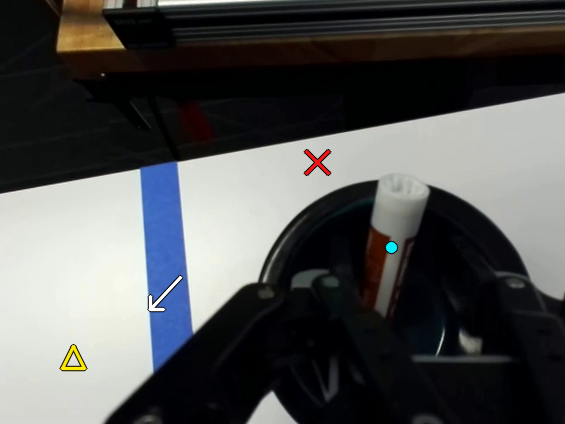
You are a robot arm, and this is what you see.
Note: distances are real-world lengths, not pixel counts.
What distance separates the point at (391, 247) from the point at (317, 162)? ~0.123 meters
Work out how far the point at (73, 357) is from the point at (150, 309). ~0.049 meters
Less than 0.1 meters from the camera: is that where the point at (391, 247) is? No
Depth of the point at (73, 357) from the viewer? ~0.256 meters
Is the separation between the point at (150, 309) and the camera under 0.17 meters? No
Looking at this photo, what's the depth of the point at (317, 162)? ~0.273 meters
